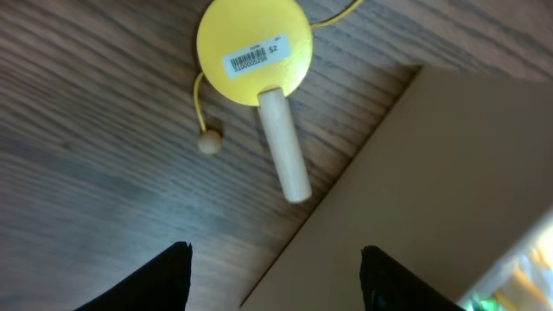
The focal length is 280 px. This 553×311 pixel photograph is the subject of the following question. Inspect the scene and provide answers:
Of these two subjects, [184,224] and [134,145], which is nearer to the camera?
[134,145]

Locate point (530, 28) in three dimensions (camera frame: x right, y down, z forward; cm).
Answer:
(13.8, -7.0, 15.2)

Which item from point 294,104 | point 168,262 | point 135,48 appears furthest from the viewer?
point 294,104

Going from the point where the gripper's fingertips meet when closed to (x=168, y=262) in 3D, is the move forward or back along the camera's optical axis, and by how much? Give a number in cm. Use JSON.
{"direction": "back", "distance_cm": 1.9}

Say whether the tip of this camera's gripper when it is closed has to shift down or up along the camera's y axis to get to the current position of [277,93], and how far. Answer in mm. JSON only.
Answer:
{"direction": "up", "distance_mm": 62}

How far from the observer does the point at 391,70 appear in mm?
147

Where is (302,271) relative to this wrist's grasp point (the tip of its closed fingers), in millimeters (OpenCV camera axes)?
(15, 29, 56)

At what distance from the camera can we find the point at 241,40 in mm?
118

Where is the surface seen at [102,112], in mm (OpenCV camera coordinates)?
(-81, -20, 129)

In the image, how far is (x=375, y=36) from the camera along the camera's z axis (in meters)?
0.139

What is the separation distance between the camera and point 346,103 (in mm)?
149

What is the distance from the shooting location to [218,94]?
13.5 centimetres

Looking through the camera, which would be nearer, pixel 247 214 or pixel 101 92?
pixel 101 92

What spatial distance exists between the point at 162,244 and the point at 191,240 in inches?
0.65

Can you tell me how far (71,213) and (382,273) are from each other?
15.2 centimetres

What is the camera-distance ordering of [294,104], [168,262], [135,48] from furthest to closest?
[294,104], [135,48], [168,262]

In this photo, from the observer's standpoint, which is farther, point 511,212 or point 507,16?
point 507,16

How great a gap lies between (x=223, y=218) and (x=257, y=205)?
0.070 ft

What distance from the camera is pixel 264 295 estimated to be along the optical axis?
171 millimetres

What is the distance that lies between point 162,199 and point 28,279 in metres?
0.088

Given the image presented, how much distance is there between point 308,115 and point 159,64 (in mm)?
76

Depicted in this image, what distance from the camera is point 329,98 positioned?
0.146 metres

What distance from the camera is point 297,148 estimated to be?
0.466 ft

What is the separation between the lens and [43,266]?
0.152m

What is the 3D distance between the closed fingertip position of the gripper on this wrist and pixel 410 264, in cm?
5.2

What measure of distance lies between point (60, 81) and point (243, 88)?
0.079 m

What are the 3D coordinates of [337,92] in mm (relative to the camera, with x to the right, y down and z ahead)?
(31, -33, 146)
